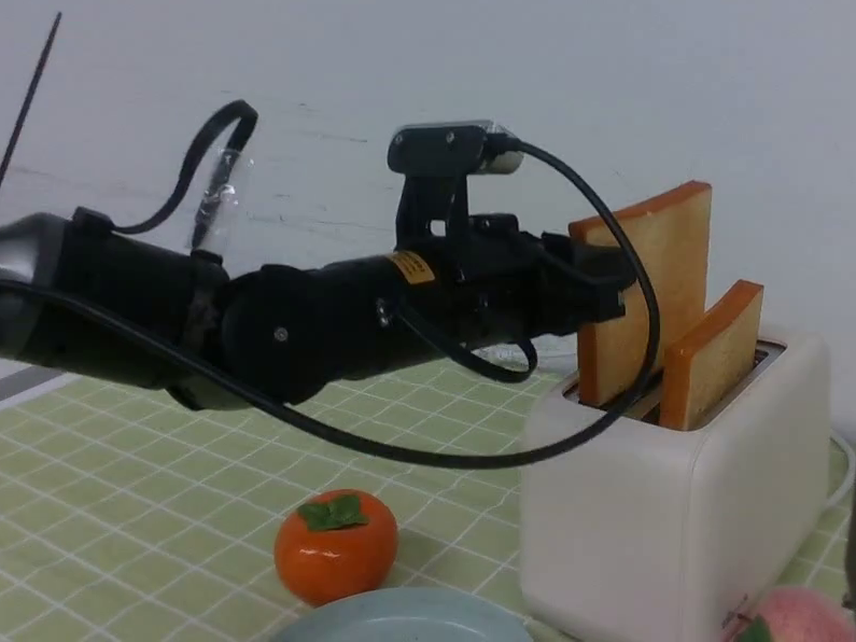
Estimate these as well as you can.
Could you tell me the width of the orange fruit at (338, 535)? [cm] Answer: About 8.3 cm across.
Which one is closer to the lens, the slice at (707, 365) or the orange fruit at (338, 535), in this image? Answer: Closer: the slice
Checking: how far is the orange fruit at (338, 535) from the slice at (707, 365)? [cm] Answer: The distance is about 27.6 cm.
